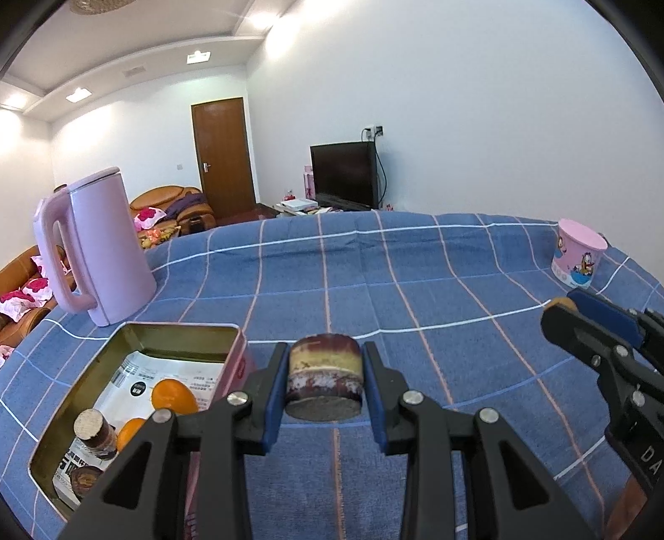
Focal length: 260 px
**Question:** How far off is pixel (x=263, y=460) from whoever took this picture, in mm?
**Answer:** around 130 mm

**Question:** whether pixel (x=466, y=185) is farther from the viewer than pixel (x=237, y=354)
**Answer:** yes

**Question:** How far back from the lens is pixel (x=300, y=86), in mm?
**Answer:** around 2106 mm

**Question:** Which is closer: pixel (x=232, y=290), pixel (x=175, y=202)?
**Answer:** pixel (x=232, y=290)

